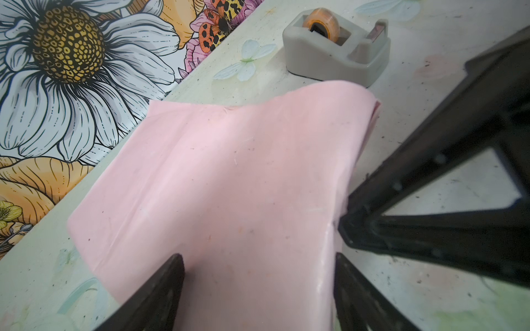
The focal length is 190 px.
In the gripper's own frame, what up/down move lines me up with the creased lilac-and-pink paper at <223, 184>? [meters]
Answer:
The up/down move of the end effector in its own frame that lines it up with the creased lilac-and-pink paper at <223, 184> is 0.025 meters up.
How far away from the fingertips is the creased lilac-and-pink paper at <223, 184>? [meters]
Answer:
The creased lilac-and-pink paper at <223, 184> is 0.046 meters away.
